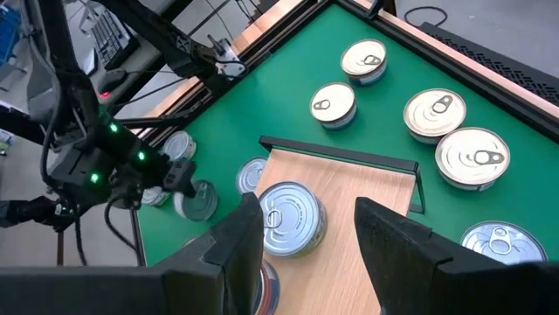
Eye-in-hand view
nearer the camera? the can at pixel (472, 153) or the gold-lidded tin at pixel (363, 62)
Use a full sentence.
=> Between the can at pixel (472, 153) and the gold-lidded tin at pixel (363, 62), the one closer to the camera is the can.
